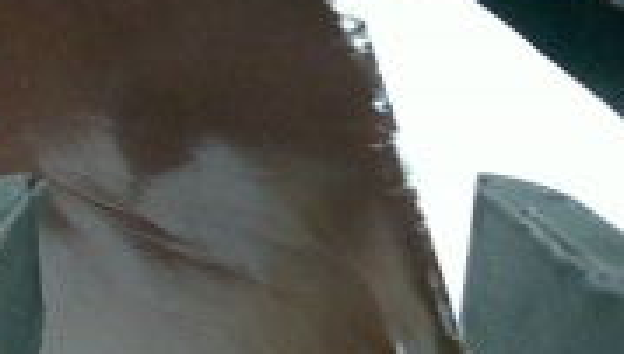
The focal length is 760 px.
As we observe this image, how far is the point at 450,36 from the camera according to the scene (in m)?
0.62

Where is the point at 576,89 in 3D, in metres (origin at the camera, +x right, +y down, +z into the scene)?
(0.198, -0.067, 0.618)

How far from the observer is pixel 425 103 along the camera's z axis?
1.774ft

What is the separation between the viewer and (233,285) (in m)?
0.10

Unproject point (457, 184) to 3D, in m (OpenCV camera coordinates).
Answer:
(0.086, 0.004, 0.482)

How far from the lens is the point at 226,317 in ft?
0.34

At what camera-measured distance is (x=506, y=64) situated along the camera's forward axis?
0.61 meters

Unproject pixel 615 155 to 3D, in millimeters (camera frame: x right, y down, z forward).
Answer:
(204, -15, 559)

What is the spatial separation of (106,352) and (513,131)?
0.46 meters

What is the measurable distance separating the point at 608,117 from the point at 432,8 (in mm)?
161

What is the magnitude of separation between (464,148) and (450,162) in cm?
2.1

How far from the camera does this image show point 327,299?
9.6 centimetres

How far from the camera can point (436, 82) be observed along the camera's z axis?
1.856 feet

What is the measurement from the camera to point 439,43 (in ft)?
2.00

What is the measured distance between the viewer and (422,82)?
22.04 inches
